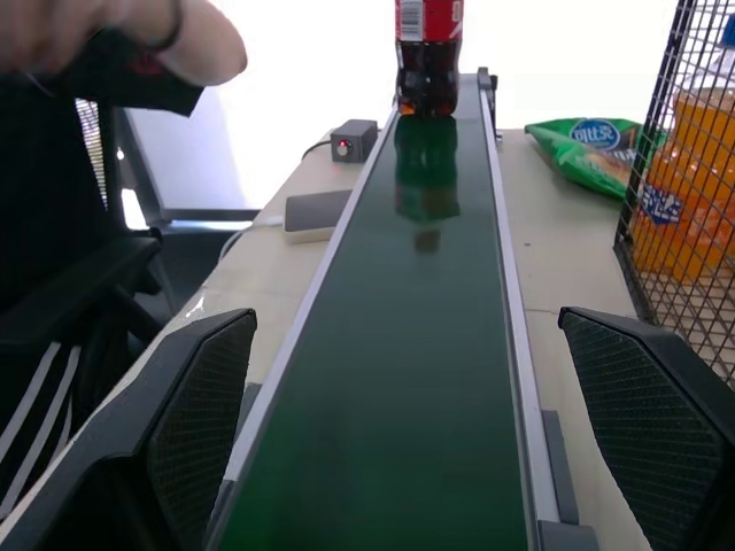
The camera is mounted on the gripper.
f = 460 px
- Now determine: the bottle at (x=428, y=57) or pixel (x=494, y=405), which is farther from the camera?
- I think the bottle at (x=428, y=57).
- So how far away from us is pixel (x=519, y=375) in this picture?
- About 15.9 cm from the camera.
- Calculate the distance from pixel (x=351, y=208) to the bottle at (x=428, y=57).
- Around 20.3 cm.
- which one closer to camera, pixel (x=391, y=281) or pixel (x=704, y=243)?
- Pixel (x=391, y=281) is the nearer one.
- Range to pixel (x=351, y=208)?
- About 27.6 cm.
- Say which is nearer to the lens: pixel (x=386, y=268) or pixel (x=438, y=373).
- Pixel (x=438, y=373) is nearer.
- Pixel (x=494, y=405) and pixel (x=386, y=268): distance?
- It's about 9.0 cm.
